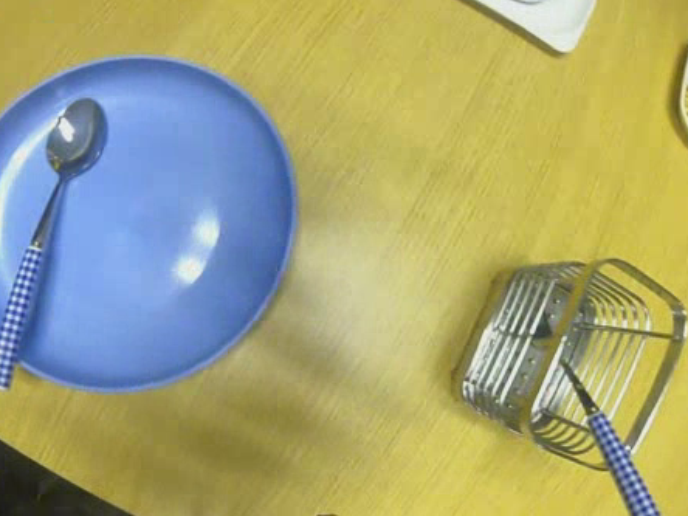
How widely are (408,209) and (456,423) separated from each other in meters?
0.15

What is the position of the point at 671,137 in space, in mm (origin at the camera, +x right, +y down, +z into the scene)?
(272, -125, 348)

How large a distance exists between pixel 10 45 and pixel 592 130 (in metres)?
0.42

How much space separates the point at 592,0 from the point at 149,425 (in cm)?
49.9

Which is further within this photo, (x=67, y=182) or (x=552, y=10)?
(x=552, y=10)

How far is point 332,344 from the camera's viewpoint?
0.948ft

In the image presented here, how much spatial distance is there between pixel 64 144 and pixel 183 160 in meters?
0.07

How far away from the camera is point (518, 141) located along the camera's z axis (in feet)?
1.06

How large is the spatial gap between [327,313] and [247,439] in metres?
0.10

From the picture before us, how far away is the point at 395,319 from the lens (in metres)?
0.30

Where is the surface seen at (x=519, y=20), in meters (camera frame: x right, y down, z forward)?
(0.135, -0.209, 0.330)

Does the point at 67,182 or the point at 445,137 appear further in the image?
the point at 445,137

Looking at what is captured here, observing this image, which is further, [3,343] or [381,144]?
[381,144]

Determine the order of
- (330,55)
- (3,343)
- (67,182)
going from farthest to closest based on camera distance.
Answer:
(330,55)
(67,182)
(3,343)

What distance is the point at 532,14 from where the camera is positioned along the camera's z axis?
335 millimetres

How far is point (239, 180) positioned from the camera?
28.1cm

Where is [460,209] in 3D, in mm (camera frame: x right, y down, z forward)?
(73, -35, 310)

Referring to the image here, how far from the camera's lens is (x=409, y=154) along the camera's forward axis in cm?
30.8

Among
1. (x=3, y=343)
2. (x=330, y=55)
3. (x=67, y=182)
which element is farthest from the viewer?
(x=330, y=55)

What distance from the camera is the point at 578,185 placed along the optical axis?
0.33 meters

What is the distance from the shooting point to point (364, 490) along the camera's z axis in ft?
0.93

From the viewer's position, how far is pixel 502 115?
323 mm

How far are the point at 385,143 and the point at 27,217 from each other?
22.2 centimetres
